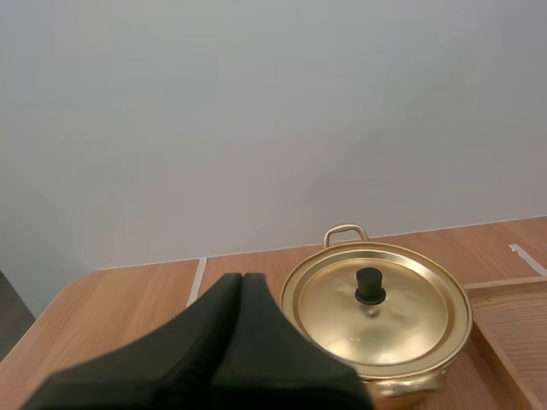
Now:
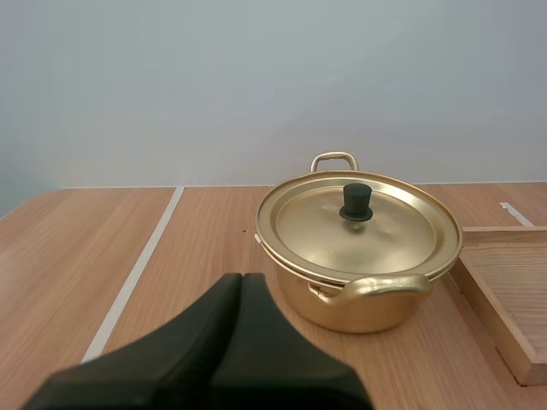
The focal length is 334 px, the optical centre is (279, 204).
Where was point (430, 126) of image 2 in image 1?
[431, 179]
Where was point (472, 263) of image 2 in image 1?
[487, 321]
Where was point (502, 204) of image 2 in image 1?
[511, 246]
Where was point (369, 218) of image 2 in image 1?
[383, 299]
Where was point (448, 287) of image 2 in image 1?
[467, 350]
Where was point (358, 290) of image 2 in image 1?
[381, 392]
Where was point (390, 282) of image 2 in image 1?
[408, 383]
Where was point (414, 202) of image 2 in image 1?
[424, 273]
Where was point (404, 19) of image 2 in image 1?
[393, 92]
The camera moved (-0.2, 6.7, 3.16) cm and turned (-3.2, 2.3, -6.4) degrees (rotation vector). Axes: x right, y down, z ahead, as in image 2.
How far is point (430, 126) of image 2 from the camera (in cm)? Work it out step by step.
In image 1: (431, 179)
Lens distortion: small
Corrected for the turn = (431, 179) rotated by (3.2, -2.3, 6.4) degrees = (419, 177)
Shift in y = 177 − 126 = 51 px
Pixels from centre = 177 − 204 = -27 px
Depth = (focal length × move down − pixels from centre × move ahead) / shift = (334 × 6.7 − (-27) × 3.16) / 51 = (2237.8 − (-85.32)) / 51 = 2323.12 / 51 = 45.6 cm
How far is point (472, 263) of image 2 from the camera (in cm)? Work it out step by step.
In image 1: (487, 321)
Lens distortion: small
Corrected for the turn = (487, 321) rotated by (3.2, -2.3, 6.4) degrees = (453, 319)
Shift in y = 319 − 263 = 56 px
Pixels from centre = 319 − 204 = 115 px
Depth = (focal length × move down − pixels from centre × move ahead) / shift = (334 × 6.7 − 115 × 3.16) / 56 = (2237.8 − 363.4) / 56 = 1874.4 / 56 = 33.5 cm
